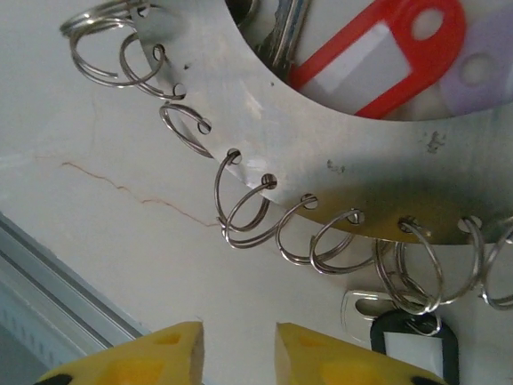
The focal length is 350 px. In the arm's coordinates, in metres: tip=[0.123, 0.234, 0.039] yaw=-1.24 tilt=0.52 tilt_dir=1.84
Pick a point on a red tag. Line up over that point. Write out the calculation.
Red tag: pixel (379, 53)
Spot straight below the gripper: (282, 282)
Gap right in the image ≈ 0.020 m
Gap up in the image ≈ 0.069 m
Image right, in the arm's axes = (cos(yaw), sin(yaw)) = (cos(-1.24), sin(-1.24)) = (0.325, -0.946)
Image up, in the arm's axes = (-sin(yaw), cos(yaw)) = (0.946, 0.325)
Move = gap right × image right + gap up × image up = 0.020 × (0.325, -0.946) + 0.069 × (0.946, 0.325) = (0.072, 0.004) m
New position = tip + move = (0.123, 0.234) + (0.072, 0.004) = (0.195, 0.238) m
Length of the move = √(0.072² + 0.004²) = 0.072 m
Lined up before the move (within 0.02 m)? 0.072 ≥ 0.02, so no
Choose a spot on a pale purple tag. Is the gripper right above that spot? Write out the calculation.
Pale purple tag: pixel (485, 62)
Spot straight below the gripper: (282, 282)
Gap right in the image ≈ 0.040 m
Gap up in the image ≈ 0.068 m
Image right, in the arm's axes = (cos(yaw), sin(yaw)) = (cos(-1.24), sin(-1.24)) = (0.325, -0.946)
Image up, in the arm's axes = (-sin(yaw), cos(yaw)) = (0.946, 0.325)
Move = gap right × image right + gap up × image up = 0.040 × (0.325, -0.946) + 0.068 × (0.946, 0.325) = (0.077, -0.016) m
New position = tip + move = (0.123, 0.234) + (0.077, -0.016) = (0.200, 0.218) m
Length of the move = √(0.077² + (-0.016)²) = 0.079 m
Lined up (within 0.02 m)? 0.079 ≥ 0.02, so no
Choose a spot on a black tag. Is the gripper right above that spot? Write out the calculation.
Black tag: pixel (410, 351)
Spot straight below the gripper: (282, 282)
Gap right in the image ≈ 0.041 m
Gap up in the image ≈ -0.010 m
Image right, in the arm's axes = (cos(yaw), sin(yaw)) = (cos(-1.24), sin(-1.24)) = (0.325, -0.946)
Image up, in the arm's axes = (-sin(yaw), cos(yaw)) = (0.946, 0.325)
Move = gap right × image right + gap up × image up = 0.041 × (0.325, -0.946) + (-0.010) × (0.946, 0.325) = (0.004, -0.042) m
New position = tip + move = (0.123, 0.234) + (0.004, -0.042) = (0.127, 0.192) m
Length of the move = √(0.004² + (-0.042)²) = 0.042 m
Lined up (within 0.02 m)? 0.042 ≥ 0.02, so no
